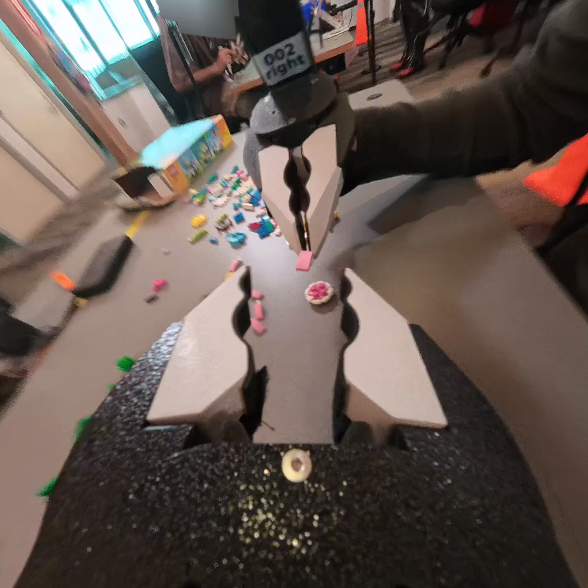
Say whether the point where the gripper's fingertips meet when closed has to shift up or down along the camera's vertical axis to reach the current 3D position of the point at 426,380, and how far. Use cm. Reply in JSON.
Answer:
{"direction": "down", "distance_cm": 4.0}

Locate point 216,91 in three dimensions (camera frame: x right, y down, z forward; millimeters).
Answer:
(-528, -1381, 1679)

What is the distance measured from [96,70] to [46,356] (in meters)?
6.210

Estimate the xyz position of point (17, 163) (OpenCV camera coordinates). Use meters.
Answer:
(-3.544, -1.677, 3.167)

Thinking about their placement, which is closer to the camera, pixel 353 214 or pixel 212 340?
pixel 212 340

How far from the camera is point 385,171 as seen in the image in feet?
0.946

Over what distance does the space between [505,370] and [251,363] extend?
184 millimetres

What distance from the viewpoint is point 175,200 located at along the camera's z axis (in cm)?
54.6

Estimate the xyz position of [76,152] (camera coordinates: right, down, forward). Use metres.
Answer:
(-3.401, -2.209, 3.856)

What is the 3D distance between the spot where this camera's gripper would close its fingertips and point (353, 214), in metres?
0.209

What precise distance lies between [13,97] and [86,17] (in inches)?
85.73

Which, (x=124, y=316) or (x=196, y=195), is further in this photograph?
(x=196, y=195)

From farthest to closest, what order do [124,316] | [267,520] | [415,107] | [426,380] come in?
[124,316]
[415,107]
[426,380]
[267,520]

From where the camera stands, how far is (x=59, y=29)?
12.479 feet

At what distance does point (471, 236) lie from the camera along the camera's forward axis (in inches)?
9.67

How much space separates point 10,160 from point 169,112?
2.420 metres

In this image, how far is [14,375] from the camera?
33.7 cm

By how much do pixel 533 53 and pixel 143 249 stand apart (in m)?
0.569

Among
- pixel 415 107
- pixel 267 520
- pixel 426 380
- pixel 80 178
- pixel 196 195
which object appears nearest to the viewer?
pixel 267 520

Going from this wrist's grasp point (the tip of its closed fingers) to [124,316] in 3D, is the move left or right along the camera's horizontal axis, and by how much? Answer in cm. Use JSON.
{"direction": "left", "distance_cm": 23.5}

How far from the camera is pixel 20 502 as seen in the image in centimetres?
22.0

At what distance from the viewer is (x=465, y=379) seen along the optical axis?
0.236 feet

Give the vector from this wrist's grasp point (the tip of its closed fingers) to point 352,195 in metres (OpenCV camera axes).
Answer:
(0.083, -0.127, 0.202)

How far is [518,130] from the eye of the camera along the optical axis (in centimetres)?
26.0

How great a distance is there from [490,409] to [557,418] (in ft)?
0.456

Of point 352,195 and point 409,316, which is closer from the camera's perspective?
point 409,316

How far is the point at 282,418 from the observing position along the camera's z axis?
0.194 m
